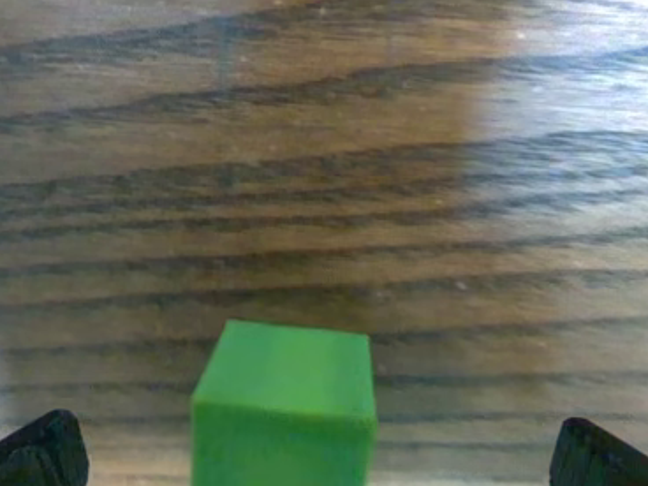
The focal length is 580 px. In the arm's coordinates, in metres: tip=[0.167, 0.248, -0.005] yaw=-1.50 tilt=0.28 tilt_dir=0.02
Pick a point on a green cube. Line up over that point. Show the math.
Green cube: pixel (280, 435)
Where the gripper would land: (320, 440)
Error right in the picture: about -0.005 m
Error up in the picture: about 0.010 m
Picture right, in the arm's axes = (cos(yaw), sin(yaw)) = (cos(-1.50), sin(-1.50)) = (0.071, -0.997)
Picture up, in the arm's axes = (-sin(yaw), cos(yaw)) = (0.997, 0.071)
Move = error right * picture right + error up * picture up = -0.005 * (0.071, -0.997) + 0.010 * (0.997, 0.071) = (0.010, 0.006) m
New position = tip + move = (0.167, 0.248) + (0.010, 0.006) = (0.177, 0.254) m
Distance to move = sqrt(0.010^2 + 0.006^2) = 0.012 m
Lined up to begin with (within 0.02 m)? 0.012 < 0.02, so yes
